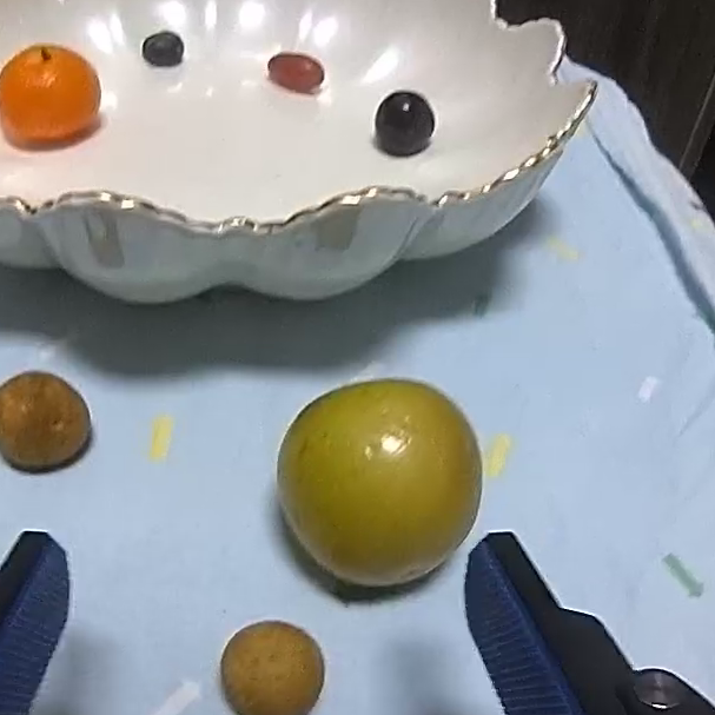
Would sliding the small orange fruit seen at x=42, y=88 leftward in the image start closing the horizontal gap to the yellow-green fruit seen at x=376, y=471? no
If the arm must stay on the far side of the small orange fruit seen at x=42, y=88 from the yellow-green fruit seen at x=376, y=471, which side of the small orange fruit seen at x=42, y=88 should it be on, left or right? left
Scrolling through this picture from its lower end, which of the yellow-green fruit seen at x=376, y=471 or the small orange fruit seen at x=42, y=88 do you come across first? the yellow-green fruit
If y coordinates were measured upward from the bottom edge of the photo, which of the yellow-green fruit seen at x=376, y=471 or the small orange fruit seen at x=42, y=88 would have the larger y? the small orange fruit
Suppose you skip the small orange fruit seen at x=42, y=88 except when it is farther from the camera than the yellow-green fruit seen at x=376, y=471. Do you skip the small orange fruit seen at x=42, y=88? no
